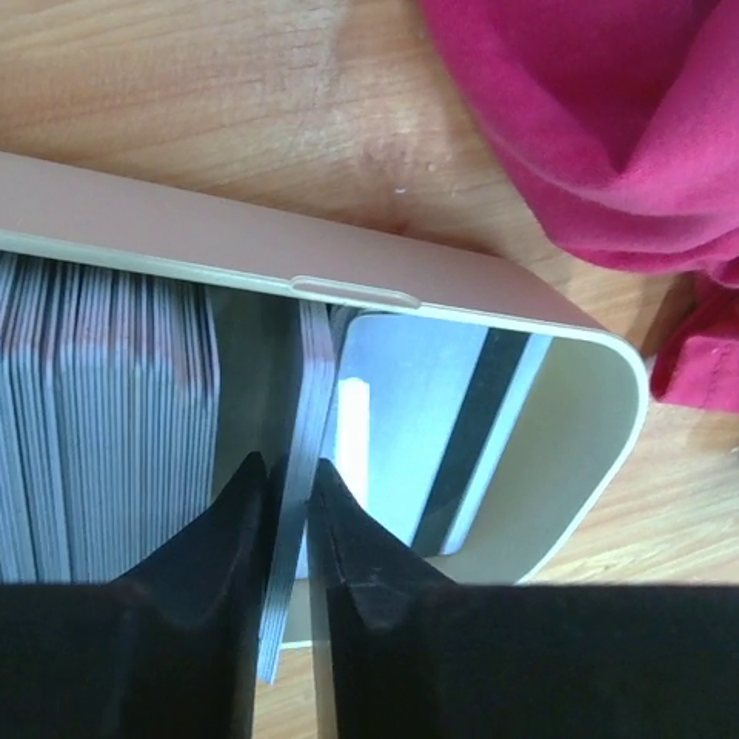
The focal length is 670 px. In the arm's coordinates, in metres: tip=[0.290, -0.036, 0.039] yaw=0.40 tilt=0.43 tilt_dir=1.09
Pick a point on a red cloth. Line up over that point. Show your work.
Red cloth: at (712, 130)
Going straight down, the gripper lands at: (255, 383)
Offset right in the image: about 0.051 m
Offset up in the image: about 0.077 m
Image right, in the arm's axes = (cos(yaw), sin(yaw)) = (cos(0.40), sin(0.40)) = (0.921, 0.389)
Image up, in the arm's axes = (-sin(yaw), cos(yaw)) = (-0.389, 0.921)
Move = offset right * image right + offset up * image up = 0.051 * (0.921, 0.389) + 0.077 * (-0.389, 0.921) = (0.017, 0.091) m
Goal = tip + move = (0.290, -0.036) + (0.017, 0.091) = (0.307, 0.055) m
Distance to move = sqrt(0.017^2 + 0.091^2) = 0.093 m
Lined up already (within 0.02 m)? 0.093 >= 0.02, so no
